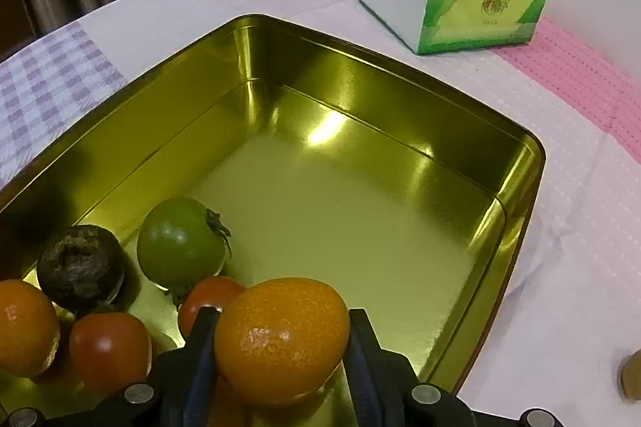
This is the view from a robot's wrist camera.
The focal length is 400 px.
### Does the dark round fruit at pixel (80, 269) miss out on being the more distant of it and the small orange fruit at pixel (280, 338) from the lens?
No

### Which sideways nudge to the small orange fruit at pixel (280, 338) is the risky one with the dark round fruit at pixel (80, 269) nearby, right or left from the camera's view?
Left

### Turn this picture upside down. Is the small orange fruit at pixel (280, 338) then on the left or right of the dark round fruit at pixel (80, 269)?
Left

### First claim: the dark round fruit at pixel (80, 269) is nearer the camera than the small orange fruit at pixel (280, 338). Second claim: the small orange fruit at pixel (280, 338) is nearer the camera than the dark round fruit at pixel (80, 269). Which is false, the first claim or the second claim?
The first claim

